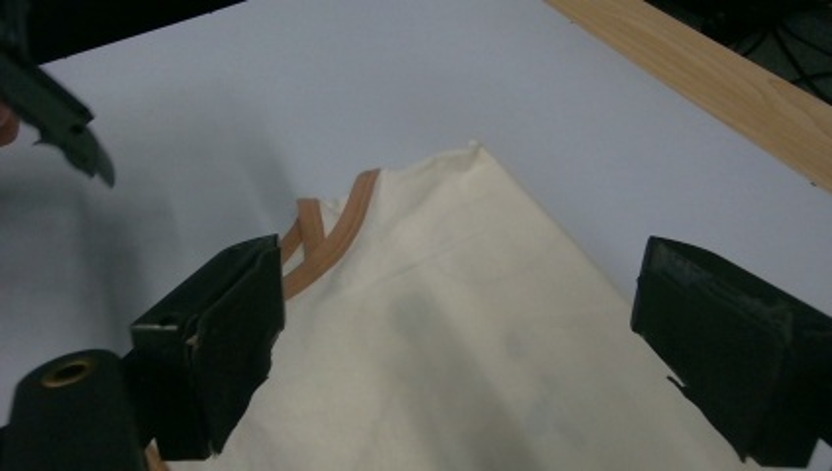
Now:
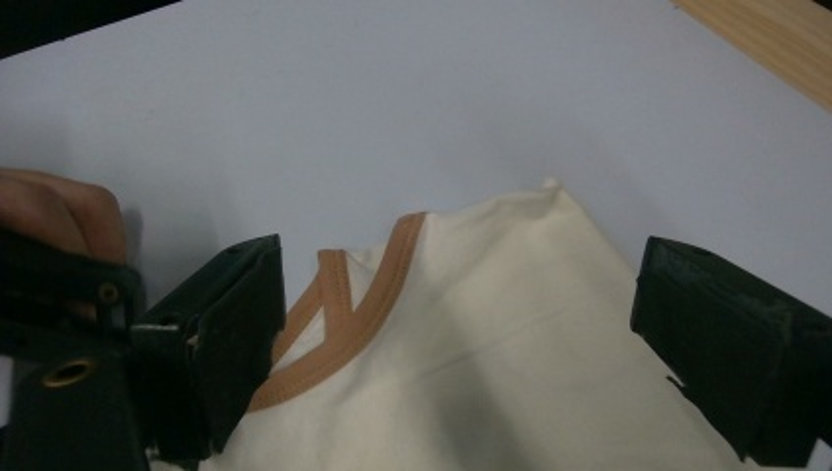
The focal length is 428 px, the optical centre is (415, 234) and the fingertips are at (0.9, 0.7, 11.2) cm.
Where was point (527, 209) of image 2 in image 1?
[457, 163]
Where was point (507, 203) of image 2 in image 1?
[441, 159]
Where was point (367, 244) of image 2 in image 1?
[335, 195]
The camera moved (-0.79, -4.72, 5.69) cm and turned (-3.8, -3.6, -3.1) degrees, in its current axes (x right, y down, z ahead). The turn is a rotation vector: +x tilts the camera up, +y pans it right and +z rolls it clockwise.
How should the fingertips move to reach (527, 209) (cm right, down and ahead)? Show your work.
In image 1: (457, 163)
Lens distortion: small
With the camera's turn undone = (457, 163) rotated by (3.8, 3.6, 3.1) degrees = (490, 136)
Disparity in y = 136 - 209 = -73 px
Pixels from centre = 136 - 234 = -98 px
Depth = (focal length · move down - pixels from centre · move ahead) / disparity = (428 · (-4.72) - (-98) · 5.69) / (-73) = (-2020.16 - (-557.62)) / (-73) = -1462.54 / (-73) = 20.0 cm
Right of the camera = (x - centre x) · depth / focal length = (527 - 415) · 20.0 / 428 = 5.2 cm
Down from the camera = (y - centre y) · depth / focal length = (209 - 234) · 20.0 / 428 = -1.2 cm
Offset = (right, down, depth) - fingertips = (5.2, -1.2, 20.0) - (0.9, 0.7, 11.2) = (4.3, -1.9, 8.8) cm
Would closing now pinch that exact spot? no
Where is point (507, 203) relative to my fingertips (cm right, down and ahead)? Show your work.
In image 1: (441, 159)
Lens distortion: small
With the camera's turn undone = (441, 159) rotated by (3.8, 3.6, 3.1) degrees = (474, 131)
Disparity in y = 131 - 203 = -72 px
Pixels from centre = 131 - 234 = -103 px
Depth = (focal length · move down - pixels from centre · move ahead) / disparity = (428 · (-4.72) - (-103) · 5.69) / (-72) = (-2020.16 - (-586.07)) / (-72) = -1434.09 / (-72) = 19.9 cm
Right of the camera = (x - centre x) · depth / focal length = (507 - 415) · 19.9 / 428 = 4.3 cm
Down from the camera = (y - centre y) · depth / focal length = (203 - 234) · 19.9 / 428 = -1.4 cm
Offset = (right, down, depth) - fingertips = (4.3, -1.4, 19.9) - (0.9, 0.7, 11.2) = (3.4, -2.1, 8.7) cm
Would closing now pinch that exact spot? no
